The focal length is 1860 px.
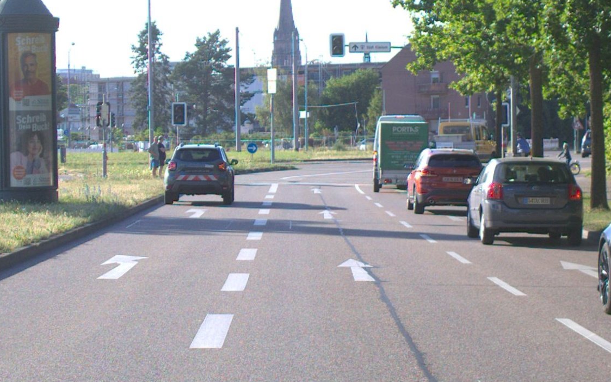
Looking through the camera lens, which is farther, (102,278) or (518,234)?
(518,234)

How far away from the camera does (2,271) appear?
22284mm

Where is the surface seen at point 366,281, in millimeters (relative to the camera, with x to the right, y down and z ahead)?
(708, 1042, 21829)

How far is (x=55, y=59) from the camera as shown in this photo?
41.7 m

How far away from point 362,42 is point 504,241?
155 ft

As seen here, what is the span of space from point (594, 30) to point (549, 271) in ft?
52.4

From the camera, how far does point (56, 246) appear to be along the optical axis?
2686 centimetres

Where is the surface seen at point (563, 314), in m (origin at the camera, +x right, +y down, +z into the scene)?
(2.45, 1.17, 17.81)

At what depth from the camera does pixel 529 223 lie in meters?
30.2

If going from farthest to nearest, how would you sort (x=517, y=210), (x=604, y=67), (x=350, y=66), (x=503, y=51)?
(x=350, y=66) → (x=503, y=51) → (x=604, y=67) → (x=517, y=210)

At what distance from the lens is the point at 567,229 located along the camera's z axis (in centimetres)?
3056

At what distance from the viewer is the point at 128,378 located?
12.5 metres

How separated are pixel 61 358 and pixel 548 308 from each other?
6512 mm

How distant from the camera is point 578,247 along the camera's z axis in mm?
30415

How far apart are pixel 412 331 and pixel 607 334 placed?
5.34 ft

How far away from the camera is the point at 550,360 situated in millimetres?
13845

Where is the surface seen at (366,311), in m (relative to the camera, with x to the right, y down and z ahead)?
(0.58, 1.14, 17.80)

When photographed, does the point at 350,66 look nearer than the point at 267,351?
No

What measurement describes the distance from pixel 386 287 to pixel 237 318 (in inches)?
182

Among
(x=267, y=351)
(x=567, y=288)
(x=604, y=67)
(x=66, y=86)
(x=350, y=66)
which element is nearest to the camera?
(x=267, y=351)

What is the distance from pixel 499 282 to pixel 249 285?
3093mm

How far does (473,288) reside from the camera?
21186 millimetres

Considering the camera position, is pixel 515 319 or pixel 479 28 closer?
pixel 515 319
